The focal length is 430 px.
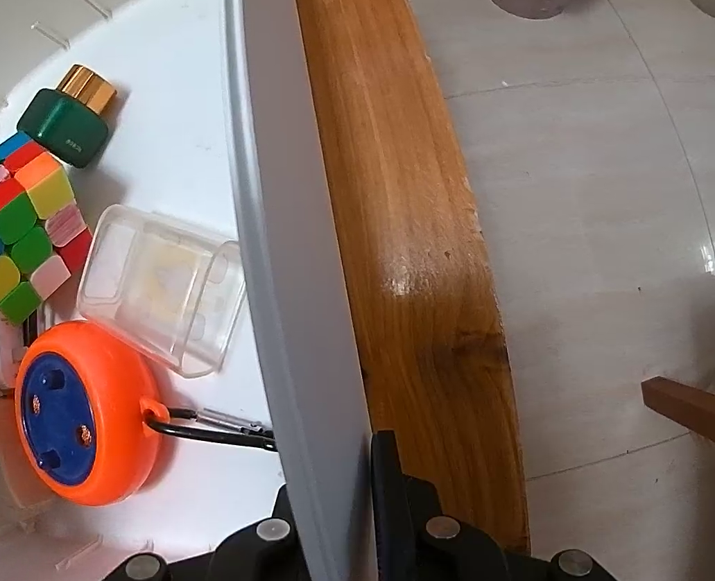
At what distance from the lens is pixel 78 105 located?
151 mm

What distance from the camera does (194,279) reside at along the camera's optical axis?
15.4 cm

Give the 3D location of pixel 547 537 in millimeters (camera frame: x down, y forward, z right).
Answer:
(517, 734, 410)

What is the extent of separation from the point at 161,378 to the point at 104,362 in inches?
1.10

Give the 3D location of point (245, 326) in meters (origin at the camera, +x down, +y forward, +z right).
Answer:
(0.013, 0.151, -0.040)

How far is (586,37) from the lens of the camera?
2.526 feet

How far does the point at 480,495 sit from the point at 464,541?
7.3cm

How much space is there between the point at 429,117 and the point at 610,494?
2.965 feet

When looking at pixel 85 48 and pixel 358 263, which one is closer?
pixel 358 263

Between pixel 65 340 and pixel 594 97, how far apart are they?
99.5cm

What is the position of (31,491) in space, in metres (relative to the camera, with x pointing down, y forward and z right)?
(0.098, 0.153, -0.169)

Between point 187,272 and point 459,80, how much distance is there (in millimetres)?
857

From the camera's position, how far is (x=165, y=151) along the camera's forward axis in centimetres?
16.4

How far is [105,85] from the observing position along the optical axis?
0.162m

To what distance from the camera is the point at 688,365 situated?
696 mm

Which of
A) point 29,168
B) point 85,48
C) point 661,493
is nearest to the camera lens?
point 29,168

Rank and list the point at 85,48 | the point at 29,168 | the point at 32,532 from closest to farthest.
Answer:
the point at 29,168
the point at 32,532
the point at 85,48

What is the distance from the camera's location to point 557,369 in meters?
0.757

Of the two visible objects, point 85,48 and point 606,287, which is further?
point 606,287

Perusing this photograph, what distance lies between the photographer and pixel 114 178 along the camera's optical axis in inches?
6.72

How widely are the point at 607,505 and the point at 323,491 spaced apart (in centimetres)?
93.9

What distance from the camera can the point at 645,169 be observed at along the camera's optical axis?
73.6 centimetres

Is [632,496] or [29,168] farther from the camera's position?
[632,496]
